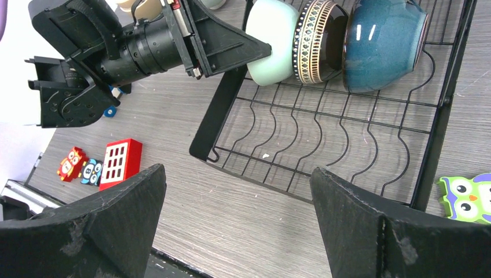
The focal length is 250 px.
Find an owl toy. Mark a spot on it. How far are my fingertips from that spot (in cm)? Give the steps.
Where the fingertips would meet: at (237, 172), depth ≈ 14.9 cm
Owl toy: at (91, 172), depth ≈ 51.2 cm
Ahead = object depth - fingertip depth = 51.2 - 14.9 = 36.3 cm
Right of the fingertips ≈ -30.9 cm
Down from the fingertips ≈ 4.4 cm
Distance = √(ahead² + right² + down²) = √(36.3² + (-30.9)² + 4.4²) = 47.9 cm
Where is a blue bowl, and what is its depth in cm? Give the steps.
Location: (385, 30)
Edges: (343, 46), (421, 46)
Size in the image = 421 - 343 = 78 px
Real size ≈ 8.0 cm
Distance from the camera = focal length × real size / size in the image = 250 × 8.0 / 78 = 25.6 cm
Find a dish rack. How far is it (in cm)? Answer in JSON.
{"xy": [287, 127], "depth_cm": 38.7}
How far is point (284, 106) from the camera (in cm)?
39.4
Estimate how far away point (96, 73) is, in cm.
29.2
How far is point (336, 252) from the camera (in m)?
0.110
